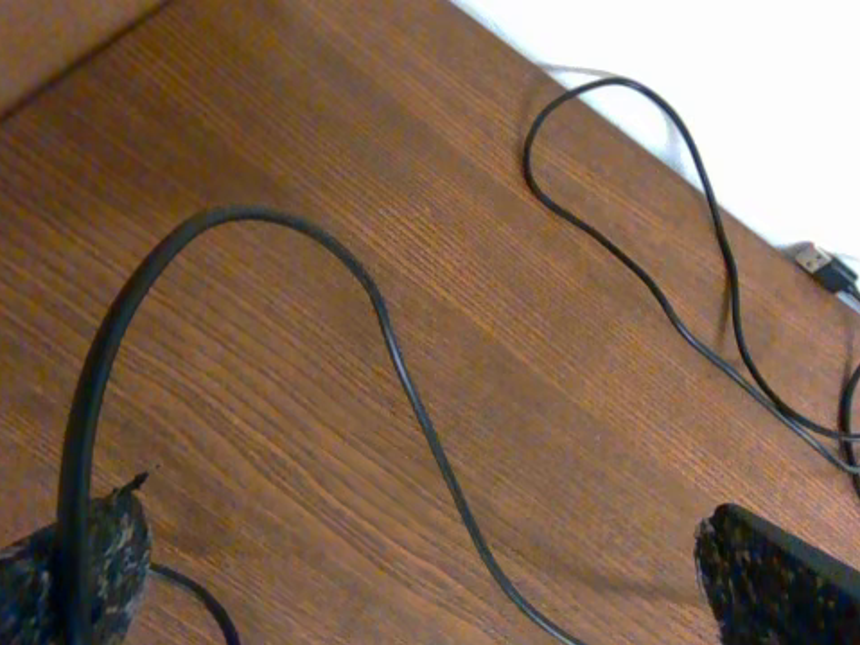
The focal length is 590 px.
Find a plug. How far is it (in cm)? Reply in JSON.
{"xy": [828, 270], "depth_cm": 30.1}
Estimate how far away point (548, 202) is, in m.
0.275
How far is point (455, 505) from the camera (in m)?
0.218
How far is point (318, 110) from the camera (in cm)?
25.7
